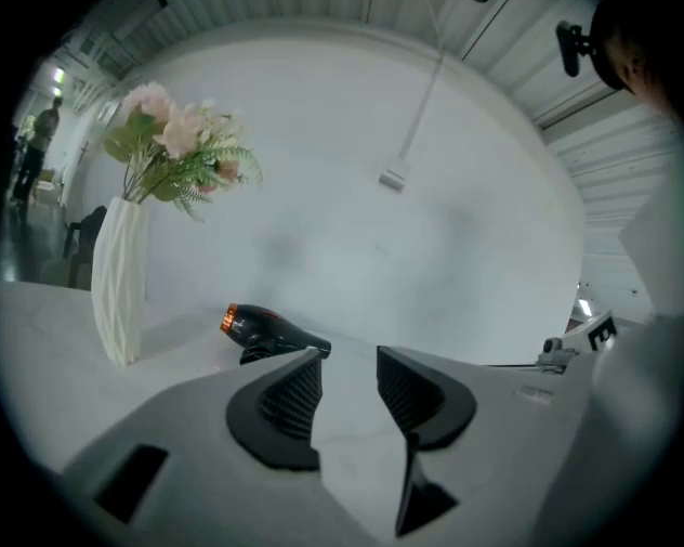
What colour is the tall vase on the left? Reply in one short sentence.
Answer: The vase is white.
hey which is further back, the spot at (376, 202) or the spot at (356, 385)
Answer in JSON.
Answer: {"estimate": "spot at (376, 202)"}
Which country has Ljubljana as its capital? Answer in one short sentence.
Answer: Ljubljana is the capital of Slovenia.
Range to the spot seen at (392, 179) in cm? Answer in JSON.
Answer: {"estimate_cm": 48.3}
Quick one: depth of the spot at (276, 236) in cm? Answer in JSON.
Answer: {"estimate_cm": 52.8}
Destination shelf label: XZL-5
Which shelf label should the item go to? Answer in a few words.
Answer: Shelf XZL-5
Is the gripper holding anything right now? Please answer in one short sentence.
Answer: No, the gripper's jaws are open and empty.
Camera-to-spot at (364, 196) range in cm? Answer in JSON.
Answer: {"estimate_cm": 52.4}
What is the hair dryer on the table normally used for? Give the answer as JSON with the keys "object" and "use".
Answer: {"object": "hair dryer", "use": "drying and styling hair"}
